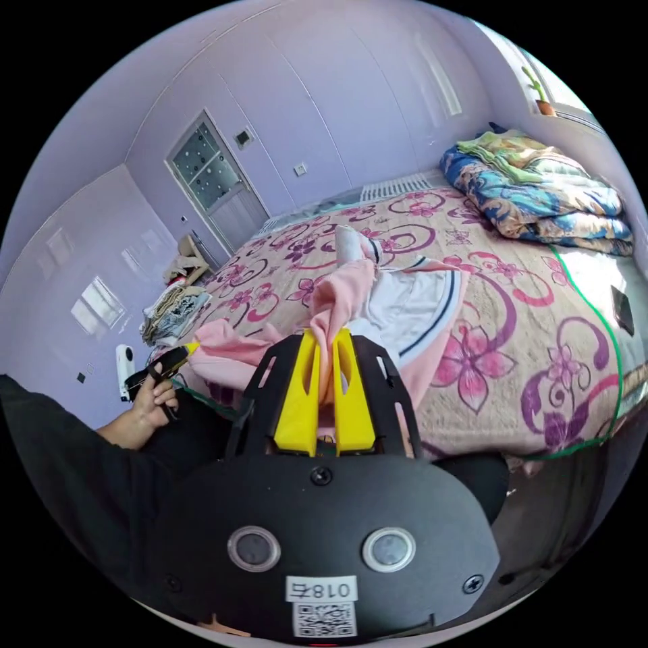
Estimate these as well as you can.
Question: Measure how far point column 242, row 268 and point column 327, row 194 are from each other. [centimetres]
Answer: 114.5 centimetres

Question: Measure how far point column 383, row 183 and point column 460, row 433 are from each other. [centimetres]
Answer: 168.3 centimetres

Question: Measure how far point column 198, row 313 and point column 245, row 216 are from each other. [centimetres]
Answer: 168.6 centimetres

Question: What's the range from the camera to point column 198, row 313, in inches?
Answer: 32.4 inches

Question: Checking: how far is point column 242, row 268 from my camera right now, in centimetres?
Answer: 98.9 centimetres

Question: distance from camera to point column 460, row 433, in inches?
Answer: 7.6 inches

